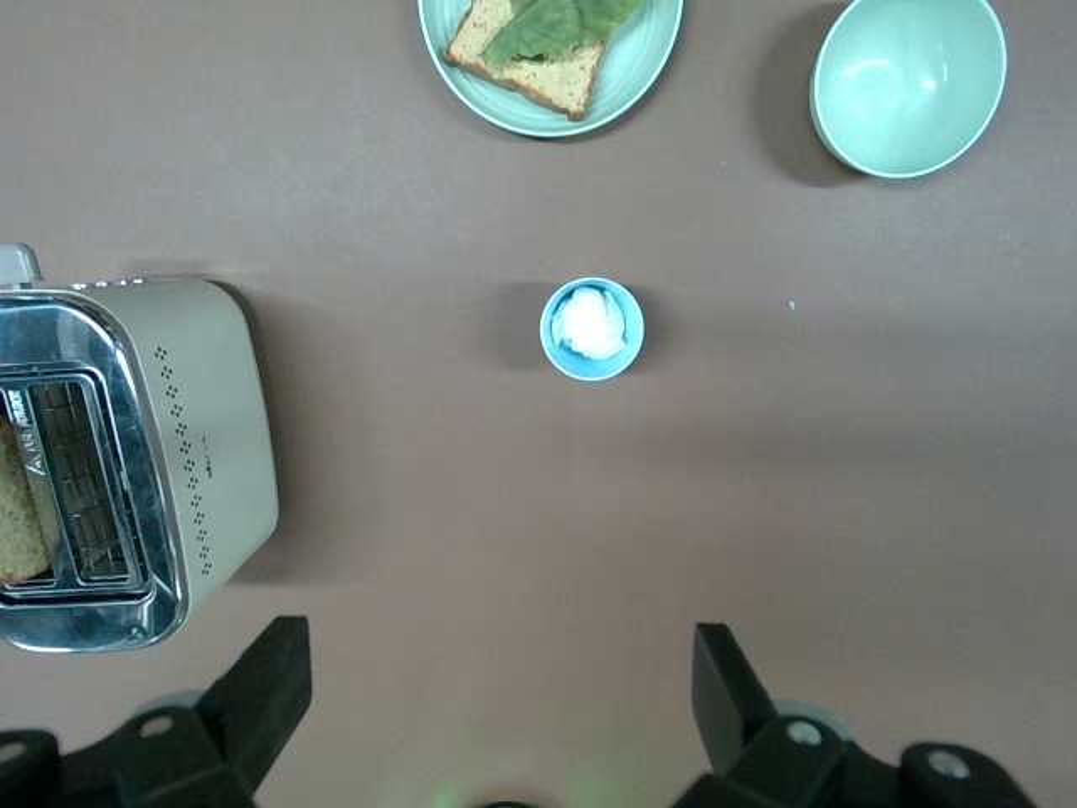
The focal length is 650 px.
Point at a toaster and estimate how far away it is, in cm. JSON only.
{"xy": [132, 408], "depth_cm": 41.1}
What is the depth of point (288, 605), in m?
0.645
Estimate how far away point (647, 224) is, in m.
0.549
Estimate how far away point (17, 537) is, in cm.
43.1
